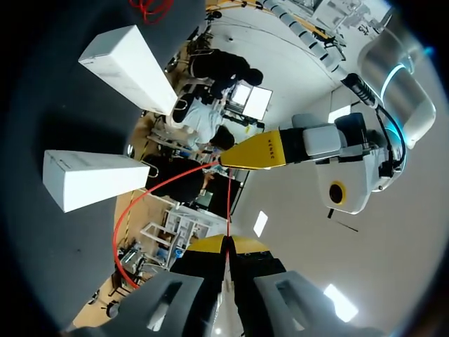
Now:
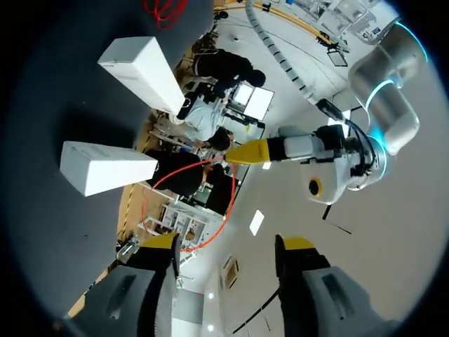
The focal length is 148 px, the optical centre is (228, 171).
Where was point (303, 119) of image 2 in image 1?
hidden
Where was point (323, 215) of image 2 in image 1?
[328, 213]
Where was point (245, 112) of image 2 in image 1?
[243, 113]
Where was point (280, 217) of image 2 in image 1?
[285, 218]
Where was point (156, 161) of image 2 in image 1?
[147, 168]
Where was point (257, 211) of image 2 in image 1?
[261, 212]
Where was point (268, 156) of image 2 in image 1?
[282, 156]
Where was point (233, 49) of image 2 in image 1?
[229, 49]
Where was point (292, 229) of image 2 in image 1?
[297, 229]
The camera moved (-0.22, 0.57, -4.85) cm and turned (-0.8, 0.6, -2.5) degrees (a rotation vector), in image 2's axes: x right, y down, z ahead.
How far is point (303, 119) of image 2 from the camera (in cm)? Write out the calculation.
Match in image 1: hidden, so can't triangulate
Estimated depth ≈ 347.0 cm
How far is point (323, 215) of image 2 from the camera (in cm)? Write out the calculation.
Match in image 1: (328, 213)
Lens distortion: too large to triangulate
Estimated depth ≈ 168.0 cm
